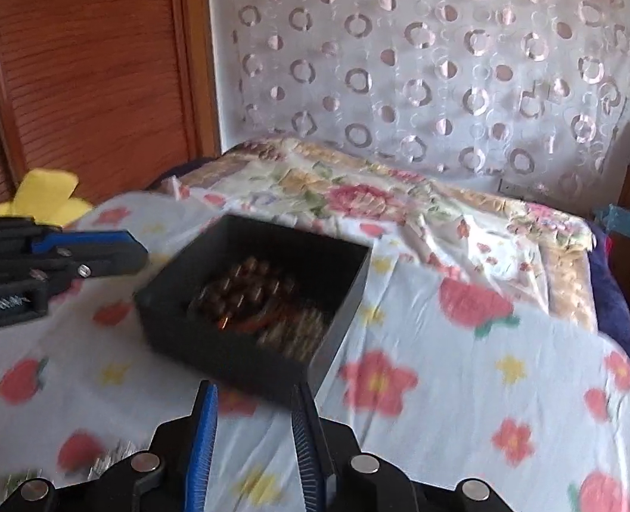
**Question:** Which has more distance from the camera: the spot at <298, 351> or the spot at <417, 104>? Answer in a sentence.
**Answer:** For the spot at <417, 104> versus the spot at <298, 351>, the deeper object is the spot at <417, 104>.

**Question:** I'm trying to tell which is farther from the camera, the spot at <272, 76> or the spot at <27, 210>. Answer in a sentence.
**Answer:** For the spot at <272, 76> versus the spot at <27, 210>, the deeper object is the spot at <272, 76>.

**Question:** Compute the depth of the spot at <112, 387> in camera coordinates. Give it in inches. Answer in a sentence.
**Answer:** The distance from the camera to the spot at <112, 387> is 9 in.

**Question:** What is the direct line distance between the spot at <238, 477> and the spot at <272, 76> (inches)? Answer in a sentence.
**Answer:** The vector from the spot at <238, 477> to the spot at <272, 76> has a length of 87 in.

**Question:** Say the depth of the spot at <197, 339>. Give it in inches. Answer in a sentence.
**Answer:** Measured from the camera, the spot at <197, 339> is 8 in away.

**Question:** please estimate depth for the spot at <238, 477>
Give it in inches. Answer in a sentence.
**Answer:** The estimated depth of the spot at <238, 477> from the camera is 7 in.

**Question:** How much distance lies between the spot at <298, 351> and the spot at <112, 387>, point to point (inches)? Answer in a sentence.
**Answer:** Measured point to point, the spot at <298, 351> and the spot at <112, 387> are 5 in apart.

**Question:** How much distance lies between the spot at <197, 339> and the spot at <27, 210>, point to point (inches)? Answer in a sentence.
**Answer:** The vector from the spot at <197, 339> to the spot at <27, 210> has a length of 24 in.

